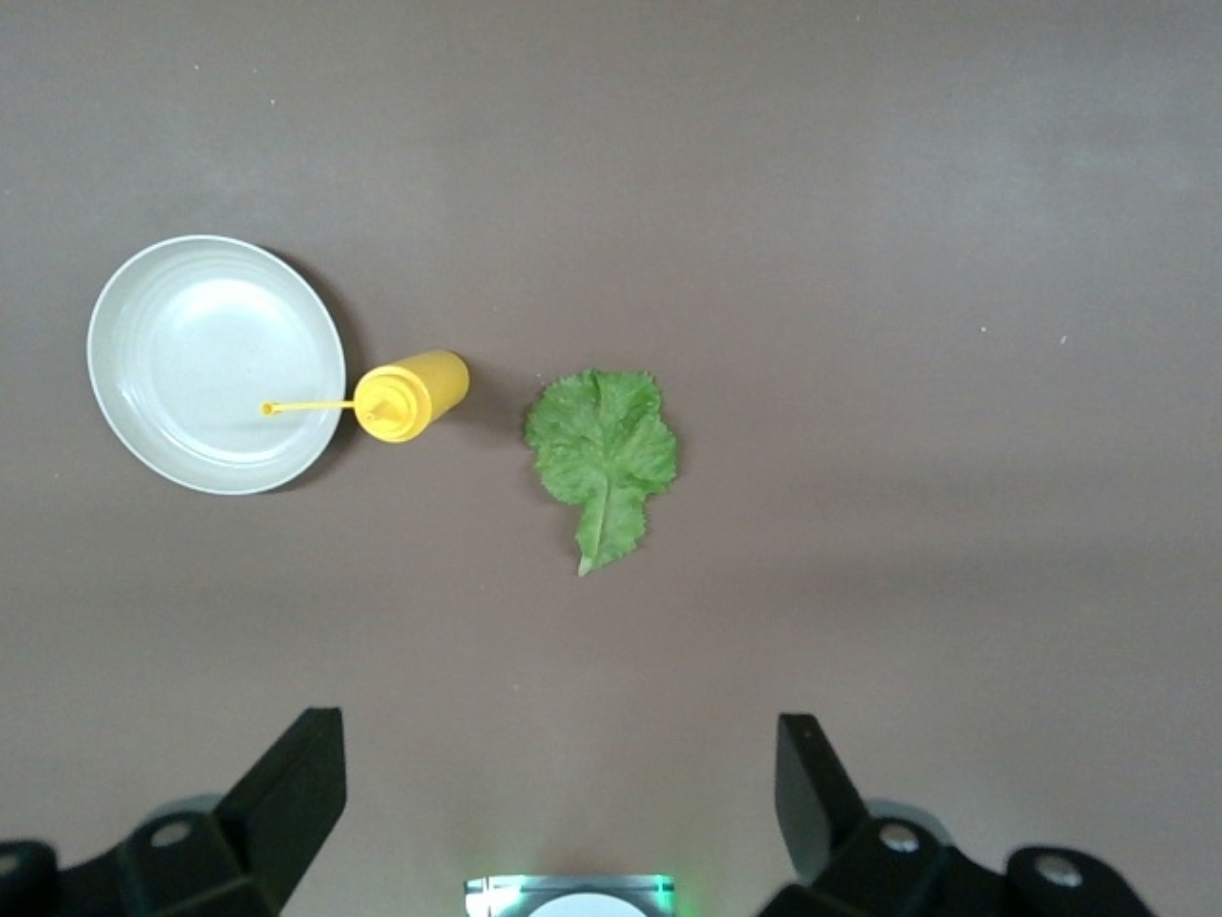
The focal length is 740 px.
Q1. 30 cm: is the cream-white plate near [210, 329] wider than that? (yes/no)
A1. no

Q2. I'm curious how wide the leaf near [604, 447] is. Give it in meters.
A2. Looks like 0.110 m.

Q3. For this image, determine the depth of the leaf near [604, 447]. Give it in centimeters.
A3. I'd say 58.3 cm.

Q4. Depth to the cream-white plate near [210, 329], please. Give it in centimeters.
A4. Looks like 57.4 cm.

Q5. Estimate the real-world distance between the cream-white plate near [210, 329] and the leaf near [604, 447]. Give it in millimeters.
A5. Somewhere around 321 mm.

